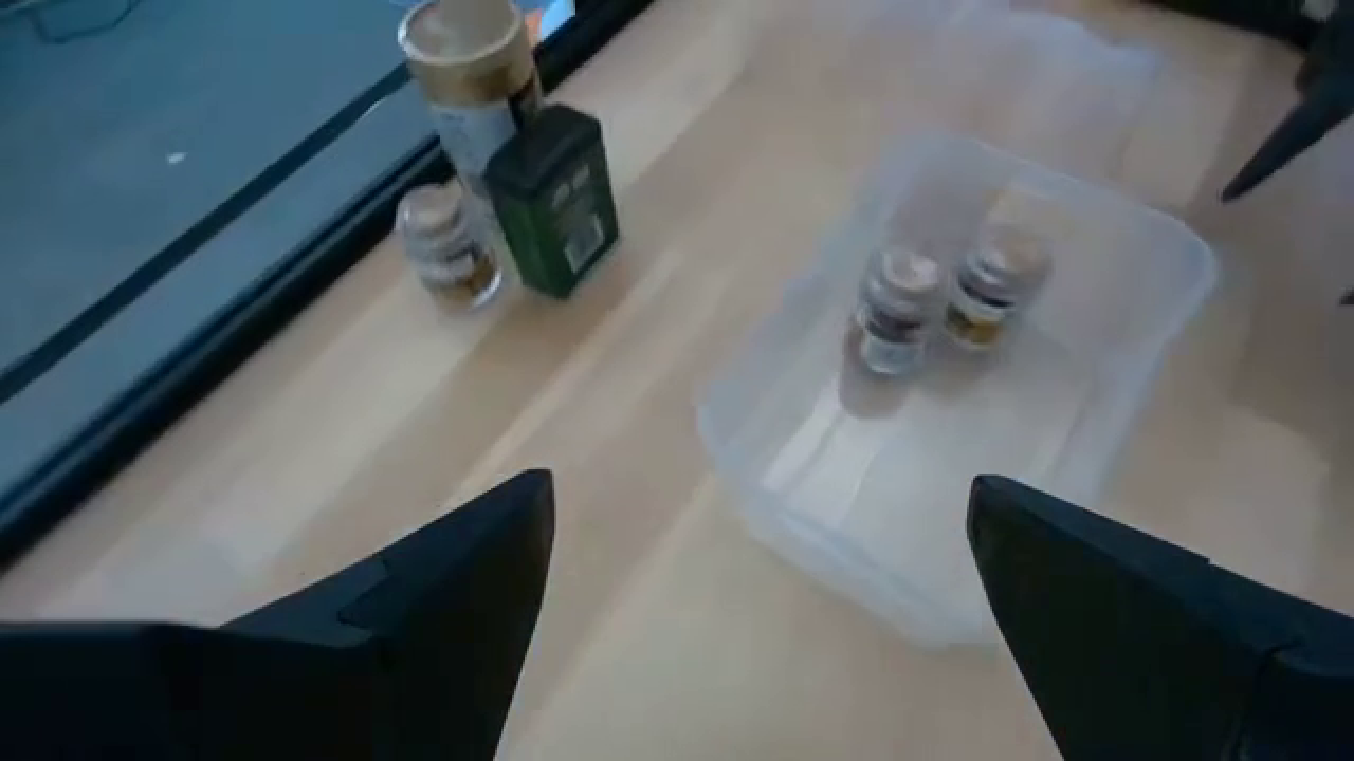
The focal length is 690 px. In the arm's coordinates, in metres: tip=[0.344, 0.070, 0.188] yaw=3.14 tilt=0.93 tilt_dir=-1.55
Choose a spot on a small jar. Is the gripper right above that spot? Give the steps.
Small jar: pixel (449, 252)
Where the gripper would land: (726, 701)
Gap right in the image ≈ -0.131 m
Gap up in the image ≈ 0.198 m
Image right, in the arm's axes = (cos(yaw), sin(yaw)) = (cos(3.14), sin(3.14)) = (-1.000, 0.002)
Image up, in the arm's axes = (-sin(yaw), cos(yaw)) = (-0.002, -1.000)
Move = gap right · image right + gap up · image up = -0.131 · (-1.000, 0.002) + 0.198 · (-0.002, -1.000) = (0.131, -0.198) m
Target = tip + move = (0.344, 0.070) + (0.131, -0.198) = (0.475, -0.128) m
Length of the move = √(0.131² + (-0.198)²) = 0.237 m
Lined up (within 0.02 m)? 0.237 ≥ 0.02, so no
